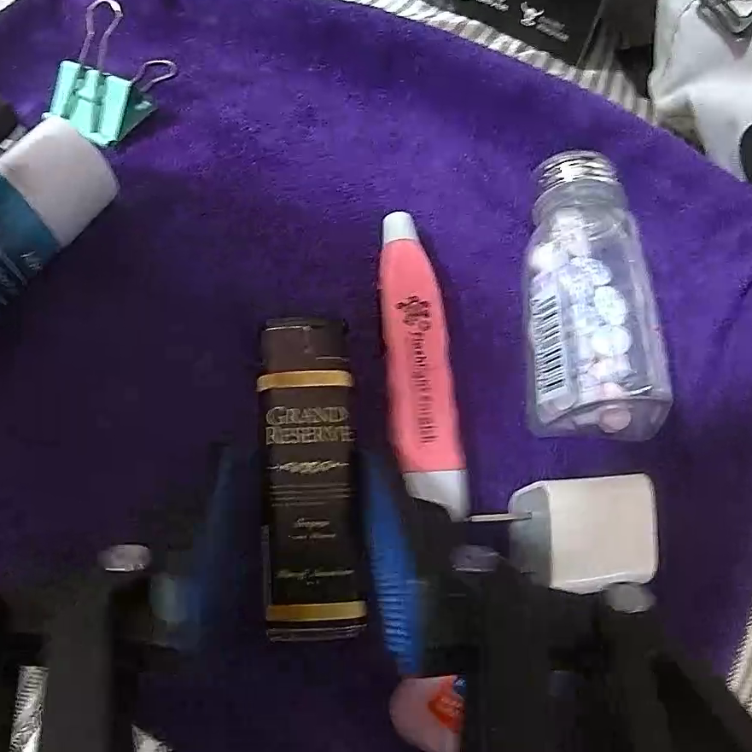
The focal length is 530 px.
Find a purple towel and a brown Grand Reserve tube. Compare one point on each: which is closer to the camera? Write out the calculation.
Purple towel: at (310, 116), depth: about 18.0 cm
Brown Grand Reserve tube: at (314, 597), depth: about 10.4 cm
Comparison: 10.4 < 18.0
Closer: brown Grand Reserve tube
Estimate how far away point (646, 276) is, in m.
0.108
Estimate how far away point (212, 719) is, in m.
0.093
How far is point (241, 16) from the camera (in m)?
0.183
